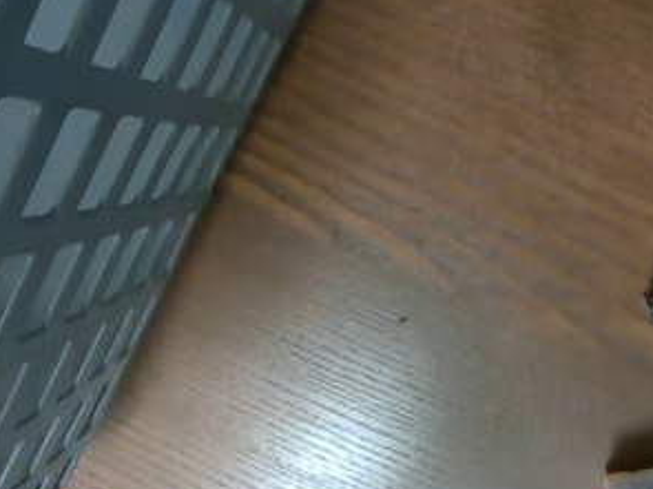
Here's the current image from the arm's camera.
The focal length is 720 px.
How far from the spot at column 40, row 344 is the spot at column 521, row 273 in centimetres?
approximately 18.7 cm

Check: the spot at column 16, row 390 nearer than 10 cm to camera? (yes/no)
no

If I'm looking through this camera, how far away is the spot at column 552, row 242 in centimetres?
approximately 30.3 cm

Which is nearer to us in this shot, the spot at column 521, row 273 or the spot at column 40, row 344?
the spot at column 40, row 344

